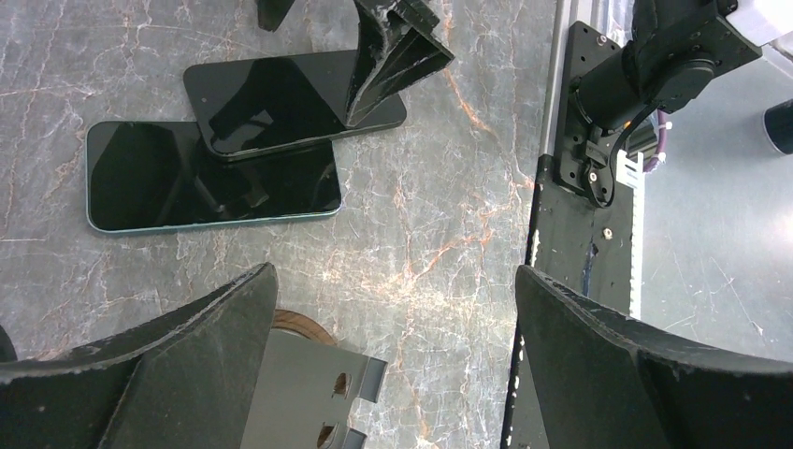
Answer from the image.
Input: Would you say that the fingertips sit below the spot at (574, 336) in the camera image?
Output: no
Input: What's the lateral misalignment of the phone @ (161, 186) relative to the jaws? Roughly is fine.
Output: 6 inches to the left
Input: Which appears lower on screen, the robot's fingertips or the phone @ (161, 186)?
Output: the robot's fingertips
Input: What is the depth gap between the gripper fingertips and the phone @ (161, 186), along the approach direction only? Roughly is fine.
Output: 4 inches
